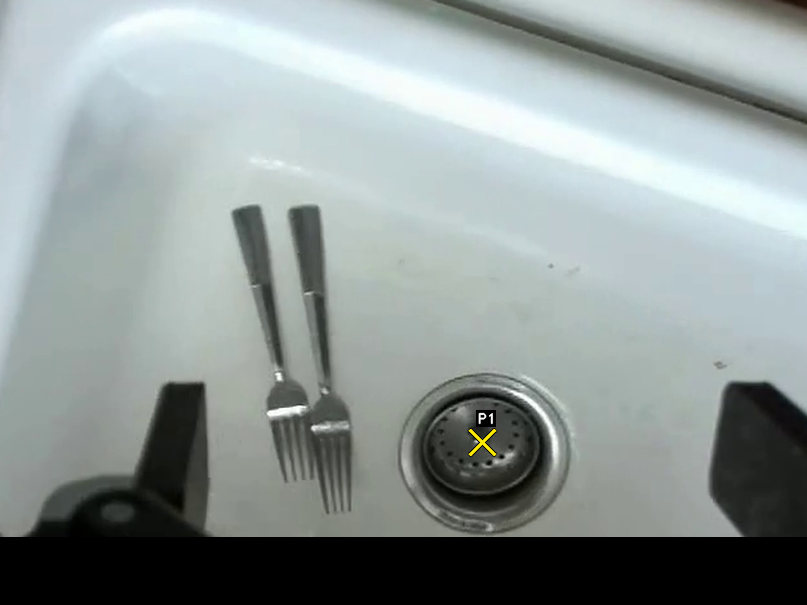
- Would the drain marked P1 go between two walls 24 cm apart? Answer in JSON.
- {"value": true}
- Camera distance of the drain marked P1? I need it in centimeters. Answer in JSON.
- {"value_cm": 66.0}
